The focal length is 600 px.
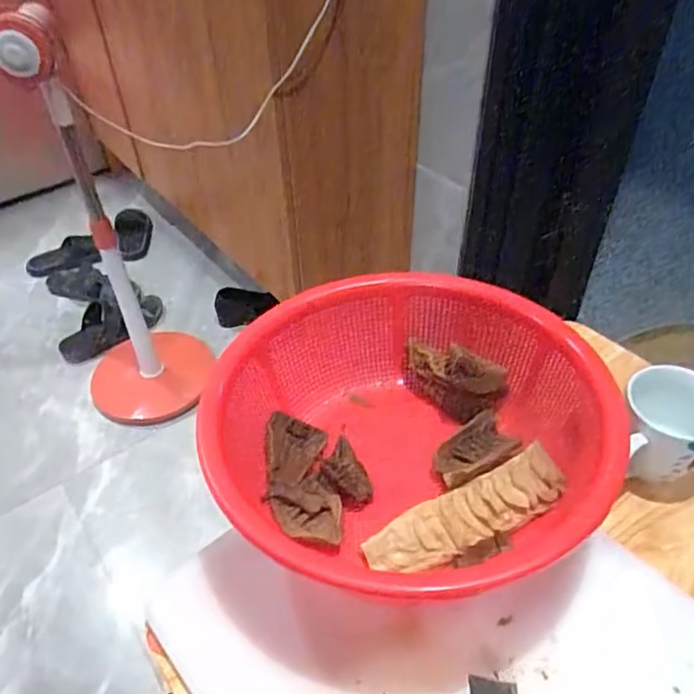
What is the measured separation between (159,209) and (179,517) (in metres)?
1.113

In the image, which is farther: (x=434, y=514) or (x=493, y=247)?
(x=493, y=247)

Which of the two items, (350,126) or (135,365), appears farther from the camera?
(135,365)

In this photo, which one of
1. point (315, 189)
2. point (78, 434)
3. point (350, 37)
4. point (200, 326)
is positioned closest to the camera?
point (350, 37)

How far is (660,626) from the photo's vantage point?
0.449m

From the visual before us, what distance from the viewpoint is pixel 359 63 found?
982 mm

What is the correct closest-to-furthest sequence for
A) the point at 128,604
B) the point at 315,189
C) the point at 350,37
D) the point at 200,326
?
the point at 350,37 < the point at 128,604 < the point at 315,189 < the point at 200,326

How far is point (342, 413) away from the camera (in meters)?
0.600

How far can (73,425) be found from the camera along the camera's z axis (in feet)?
4.301

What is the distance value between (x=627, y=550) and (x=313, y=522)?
0.264 meters

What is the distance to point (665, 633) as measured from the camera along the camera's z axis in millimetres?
445

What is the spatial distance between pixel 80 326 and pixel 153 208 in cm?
53.7

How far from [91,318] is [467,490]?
130.1 cm

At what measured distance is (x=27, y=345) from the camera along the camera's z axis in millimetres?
1532

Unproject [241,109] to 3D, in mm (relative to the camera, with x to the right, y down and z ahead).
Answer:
(-161, -363, 917)

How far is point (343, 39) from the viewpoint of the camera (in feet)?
2.957

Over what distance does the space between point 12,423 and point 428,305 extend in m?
1.106

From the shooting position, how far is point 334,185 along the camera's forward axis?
1431 mm

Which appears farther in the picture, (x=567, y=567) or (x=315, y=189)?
(x=315, y=189)

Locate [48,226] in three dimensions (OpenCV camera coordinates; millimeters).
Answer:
(-937, -378, 1886)

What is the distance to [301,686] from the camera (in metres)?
0.429

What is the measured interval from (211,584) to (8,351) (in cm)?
128.9

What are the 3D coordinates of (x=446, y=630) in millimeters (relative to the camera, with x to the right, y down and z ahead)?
(75, 213, 452)
